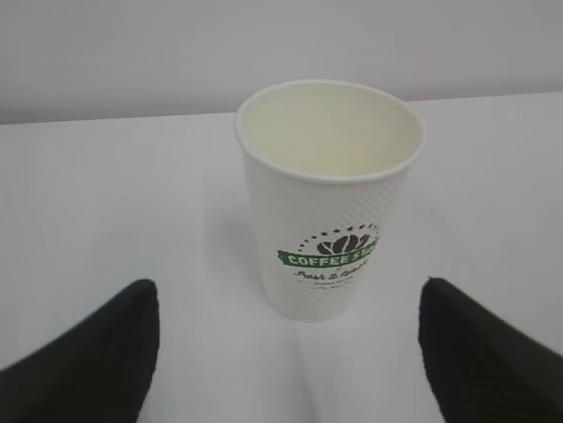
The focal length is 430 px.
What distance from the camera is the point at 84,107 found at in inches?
17.16

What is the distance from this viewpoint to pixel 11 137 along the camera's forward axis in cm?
38.8

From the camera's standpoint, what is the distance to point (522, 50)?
18.89 inches

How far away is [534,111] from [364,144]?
328 mm

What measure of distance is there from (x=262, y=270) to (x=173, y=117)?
0.762ft

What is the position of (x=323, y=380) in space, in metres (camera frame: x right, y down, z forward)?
(0.022, 0.096, 0.228)

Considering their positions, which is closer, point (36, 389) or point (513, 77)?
point (36, 389)

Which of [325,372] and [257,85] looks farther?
[257,85]

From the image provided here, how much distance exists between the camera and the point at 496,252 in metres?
0.306

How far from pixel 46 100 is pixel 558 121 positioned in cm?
51.6

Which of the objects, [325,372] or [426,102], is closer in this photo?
[325,372]

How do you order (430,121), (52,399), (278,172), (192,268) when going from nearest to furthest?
1. (52,399)
2. (278,172)
3. (192,268)
4. (430,121)

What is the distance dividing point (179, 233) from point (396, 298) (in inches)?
6.03

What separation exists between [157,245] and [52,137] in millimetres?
176

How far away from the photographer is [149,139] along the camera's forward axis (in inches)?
15.57

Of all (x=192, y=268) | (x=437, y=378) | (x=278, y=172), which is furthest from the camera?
(x=192, y=268)

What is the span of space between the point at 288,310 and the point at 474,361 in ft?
0.570

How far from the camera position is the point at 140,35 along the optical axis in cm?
39.5

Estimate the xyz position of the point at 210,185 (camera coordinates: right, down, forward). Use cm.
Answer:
(-5.7, -1.0, 34.9)

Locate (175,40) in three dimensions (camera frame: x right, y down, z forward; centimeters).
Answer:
(-9.9, -14.5, 40.4)

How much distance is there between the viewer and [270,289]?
0.253 m

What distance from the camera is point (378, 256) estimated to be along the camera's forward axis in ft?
0.978

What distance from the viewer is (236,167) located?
36.9 cm
